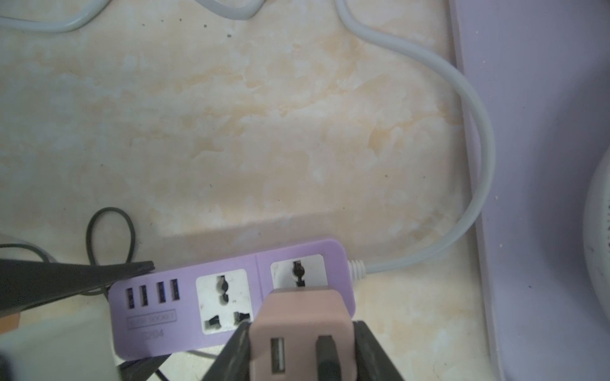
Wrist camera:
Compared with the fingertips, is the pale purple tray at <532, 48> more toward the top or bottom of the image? Top.
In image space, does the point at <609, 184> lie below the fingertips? No.
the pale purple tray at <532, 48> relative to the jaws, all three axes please 16.5 cm right, 10.8 cm up, 12.1 cm forward.
